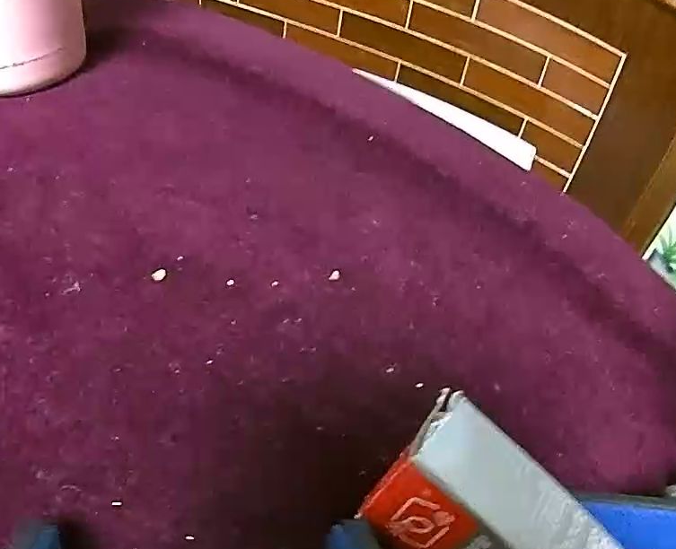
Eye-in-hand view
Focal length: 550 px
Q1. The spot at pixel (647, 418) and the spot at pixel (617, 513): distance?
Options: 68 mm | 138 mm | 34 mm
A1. 68 mm

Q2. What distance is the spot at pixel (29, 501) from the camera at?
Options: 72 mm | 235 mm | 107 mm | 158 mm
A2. 107 mm

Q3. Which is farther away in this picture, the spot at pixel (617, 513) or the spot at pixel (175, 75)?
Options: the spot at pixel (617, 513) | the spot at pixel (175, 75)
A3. the spot at pixel (175, 75)

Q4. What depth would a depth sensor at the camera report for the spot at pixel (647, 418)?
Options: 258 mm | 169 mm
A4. 169 mm

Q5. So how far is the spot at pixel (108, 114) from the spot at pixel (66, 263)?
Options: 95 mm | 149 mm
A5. 95 mm

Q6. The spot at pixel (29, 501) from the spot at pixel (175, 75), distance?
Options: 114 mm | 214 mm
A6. 214 mm

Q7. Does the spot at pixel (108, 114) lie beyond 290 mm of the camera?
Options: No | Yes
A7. No

